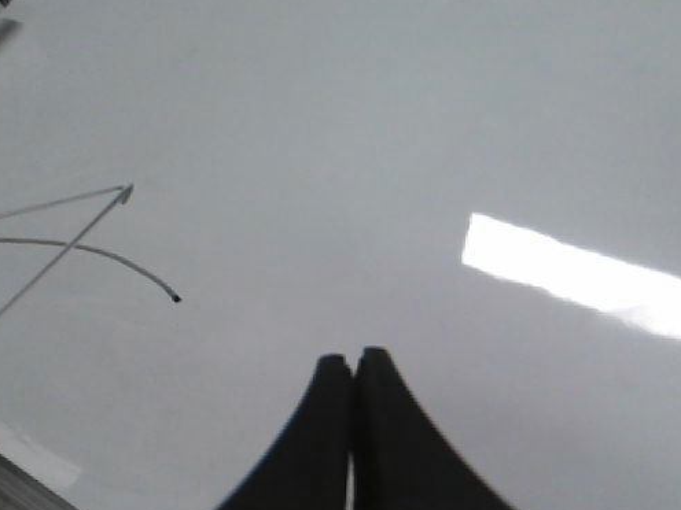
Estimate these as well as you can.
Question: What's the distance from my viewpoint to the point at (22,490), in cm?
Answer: The range from the camera to the point at (22,490) is 27.2 centimeters.

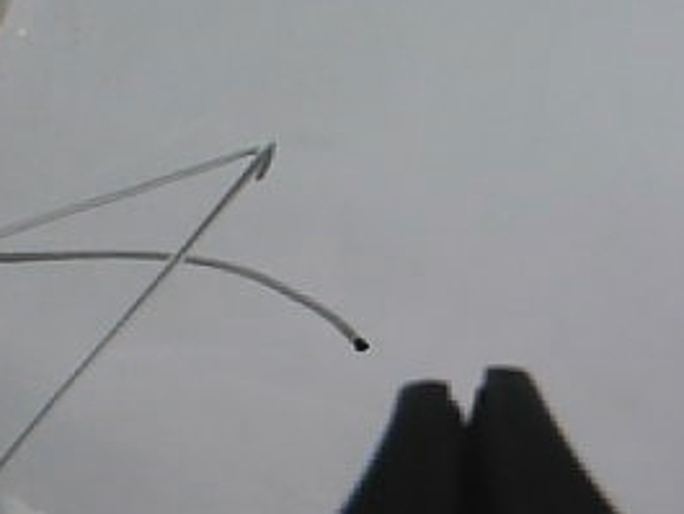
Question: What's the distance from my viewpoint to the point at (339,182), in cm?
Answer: The range from the camera to the point at (339,182) is 33.2 centimeters.

